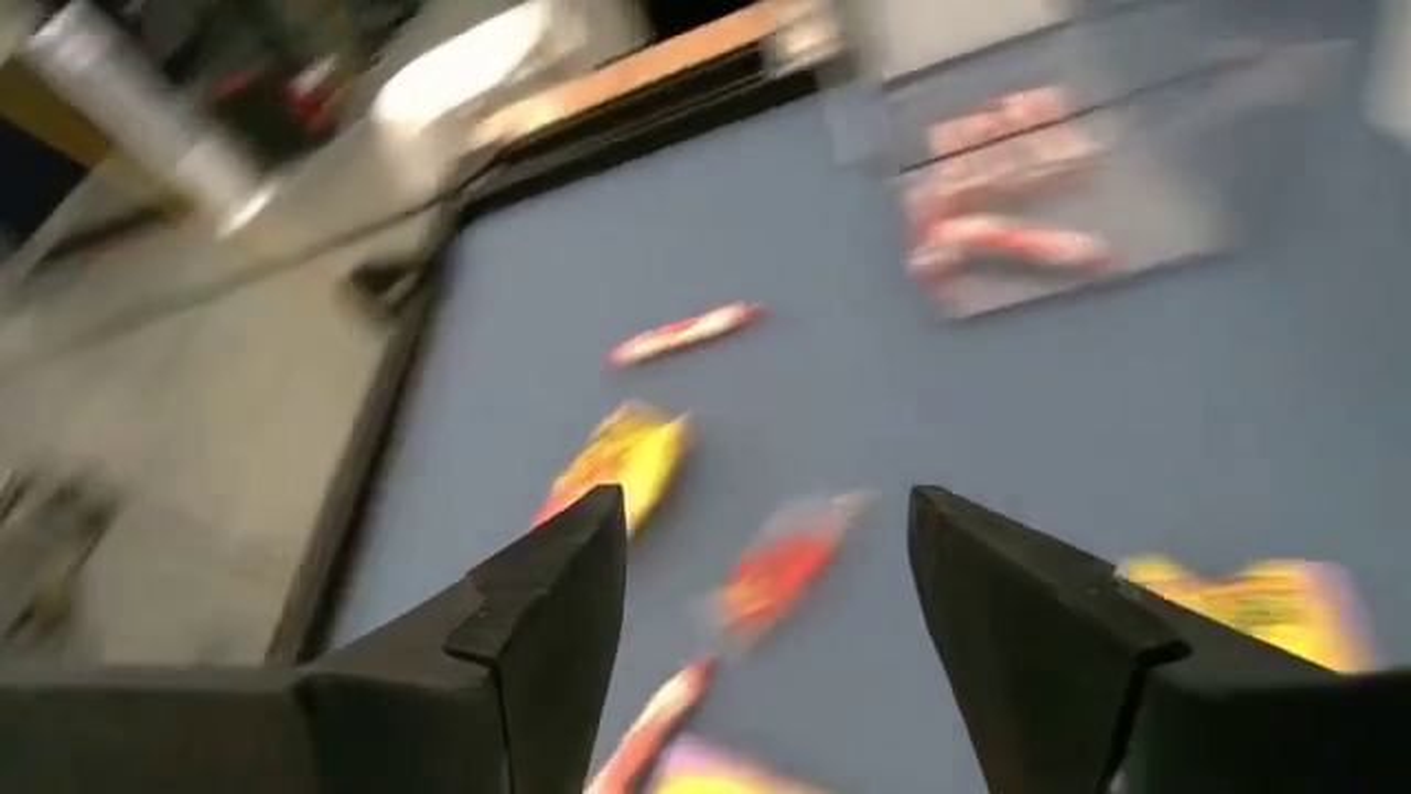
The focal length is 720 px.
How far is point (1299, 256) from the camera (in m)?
0.285
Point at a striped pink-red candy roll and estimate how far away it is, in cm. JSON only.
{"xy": [697, 329], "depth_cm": 39.0}
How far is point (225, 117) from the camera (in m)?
3.370
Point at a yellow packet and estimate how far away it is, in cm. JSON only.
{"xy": [629, 455], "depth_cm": 33.8}
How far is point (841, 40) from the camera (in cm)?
48.0
